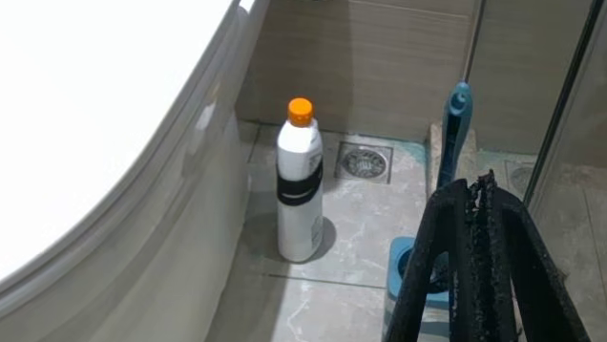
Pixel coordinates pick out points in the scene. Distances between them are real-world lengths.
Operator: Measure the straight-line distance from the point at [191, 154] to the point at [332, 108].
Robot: 56.4 cm.
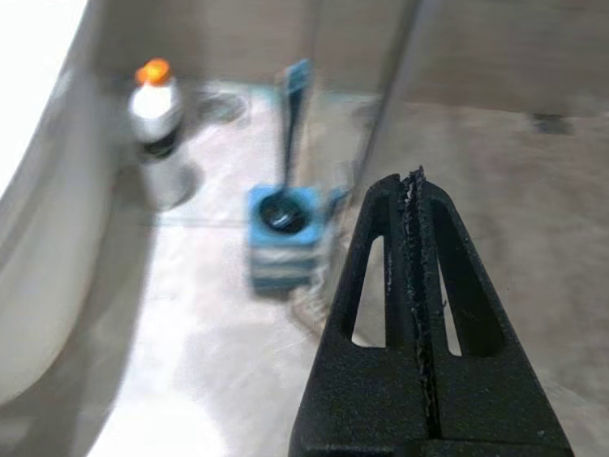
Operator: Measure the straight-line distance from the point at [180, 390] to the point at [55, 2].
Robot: 48.0 cm.
